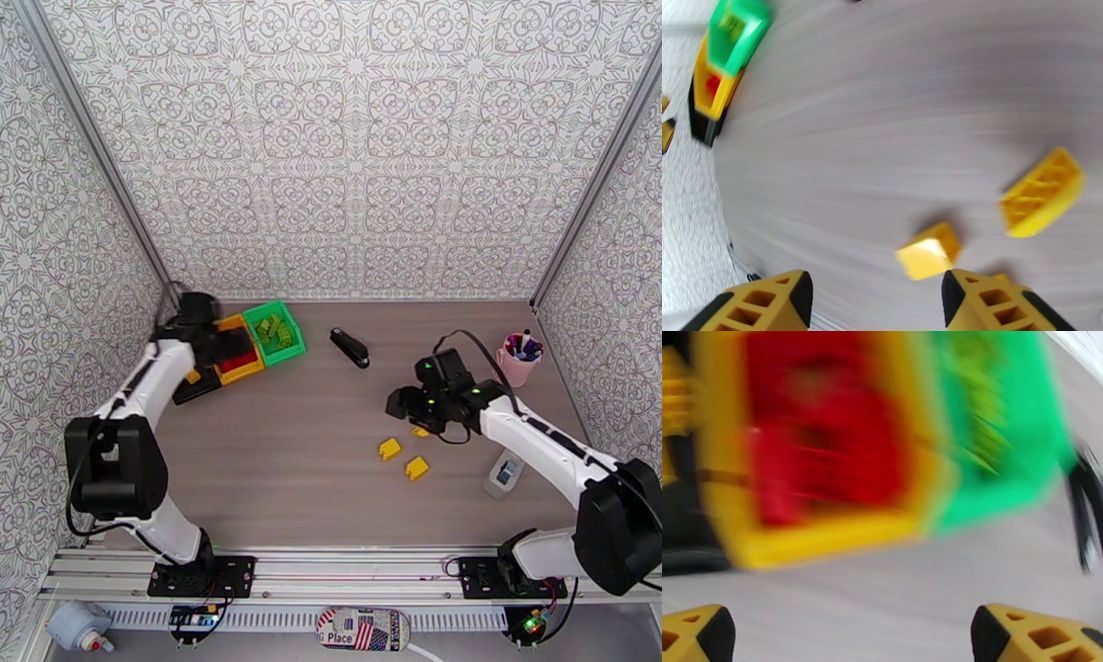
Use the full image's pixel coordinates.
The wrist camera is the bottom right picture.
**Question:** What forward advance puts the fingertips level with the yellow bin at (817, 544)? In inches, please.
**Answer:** Roughly 3.8 inches.

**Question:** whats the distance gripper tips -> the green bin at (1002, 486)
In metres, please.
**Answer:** My estimate: 0.187 metres.

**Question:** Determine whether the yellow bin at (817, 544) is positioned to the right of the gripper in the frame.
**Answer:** no

